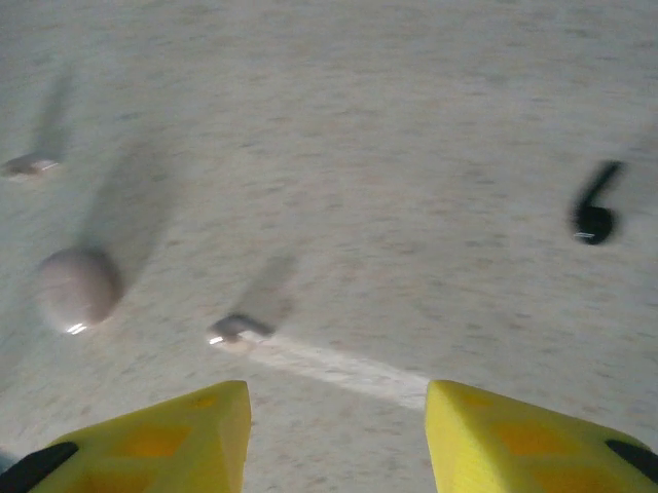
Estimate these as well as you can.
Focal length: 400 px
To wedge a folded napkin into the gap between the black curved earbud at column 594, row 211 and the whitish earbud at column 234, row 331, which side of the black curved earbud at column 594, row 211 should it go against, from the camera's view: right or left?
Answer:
Left.
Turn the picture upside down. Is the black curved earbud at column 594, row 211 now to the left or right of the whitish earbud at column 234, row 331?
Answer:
Left.
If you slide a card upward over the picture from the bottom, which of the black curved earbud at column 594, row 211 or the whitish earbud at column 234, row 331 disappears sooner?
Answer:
The whitish earbud.
